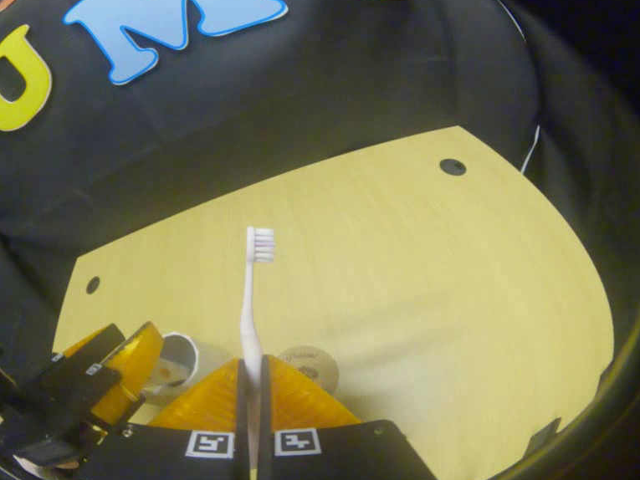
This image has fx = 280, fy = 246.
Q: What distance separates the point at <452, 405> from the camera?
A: It's roughly 22.1 cm from the lens.
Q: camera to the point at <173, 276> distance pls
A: That's 43.3 cm.
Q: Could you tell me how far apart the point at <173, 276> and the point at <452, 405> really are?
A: Roughly 49.4 cm.
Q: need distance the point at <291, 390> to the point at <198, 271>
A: It comes to 38.9 cm.
